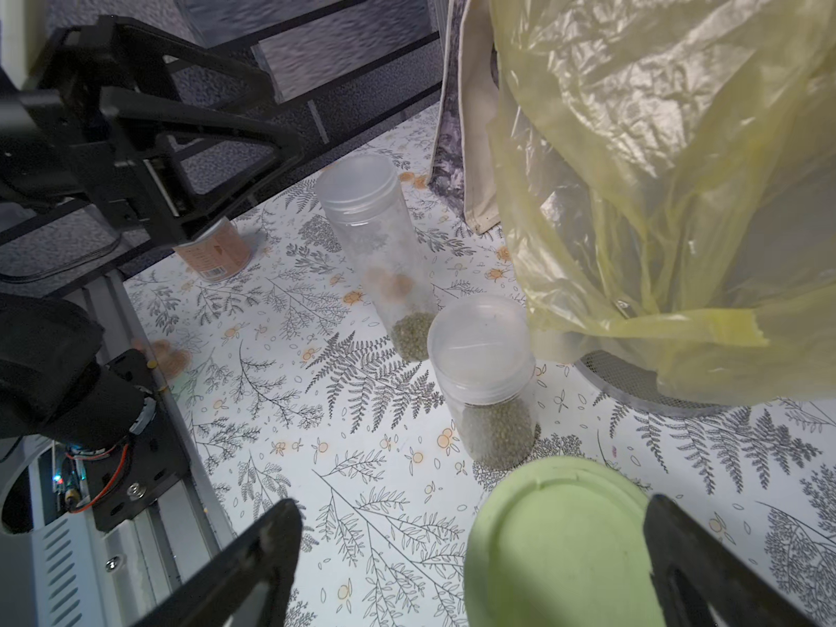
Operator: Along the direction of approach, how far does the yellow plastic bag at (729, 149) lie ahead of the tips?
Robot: Estimated 5.2 cm.
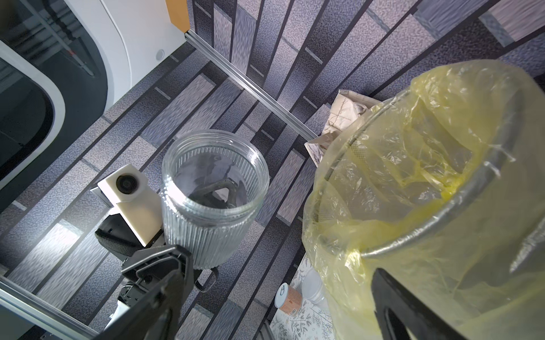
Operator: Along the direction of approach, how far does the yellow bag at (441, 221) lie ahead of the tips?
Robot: Estimated 3.8 cm.
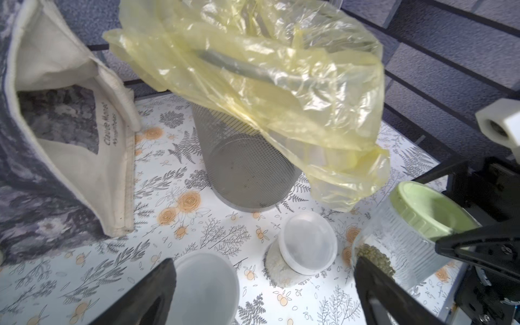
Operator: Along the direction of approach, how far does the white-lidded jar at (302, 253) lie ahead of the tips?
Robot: Estimated 7.5 cm.
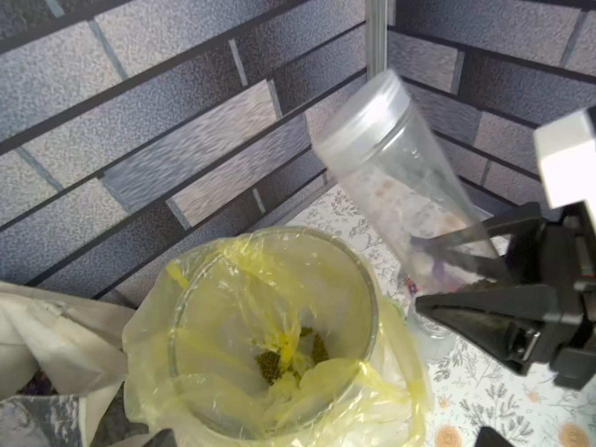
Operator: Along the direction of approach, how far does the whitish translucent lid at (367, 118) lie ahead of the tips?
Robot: Estimated 9.6 cm.
